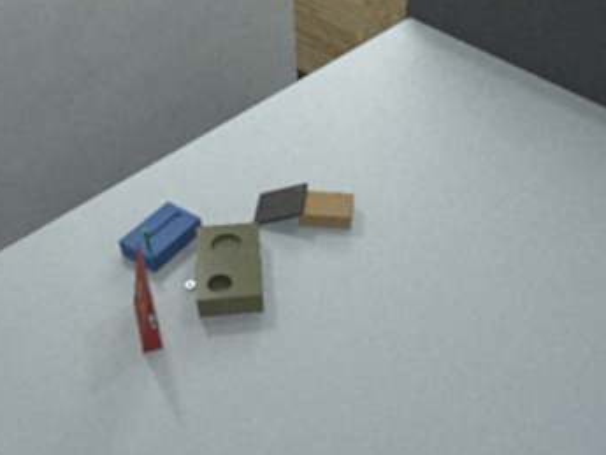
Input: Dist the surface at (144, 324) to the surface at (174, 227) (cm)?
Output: 19cm
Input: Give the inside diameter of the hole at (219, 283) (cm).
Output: 3cm
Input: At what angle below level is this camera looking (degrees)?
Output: 44°
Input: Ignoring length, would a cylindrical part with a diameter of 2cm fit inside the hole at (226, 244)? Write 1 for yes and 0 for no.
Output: 1
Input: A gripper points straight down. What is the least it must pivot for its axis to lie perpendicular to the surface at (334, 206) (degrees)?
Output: 1°
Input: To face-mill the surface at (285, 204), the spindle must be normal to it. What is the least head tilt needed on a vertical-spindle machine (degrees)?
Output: 21°
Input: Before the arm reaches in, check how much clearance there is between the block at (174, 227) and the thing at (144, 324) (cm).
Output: 4cm
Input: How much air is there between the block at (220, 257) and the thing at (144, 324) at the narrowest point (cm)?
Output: 5cm
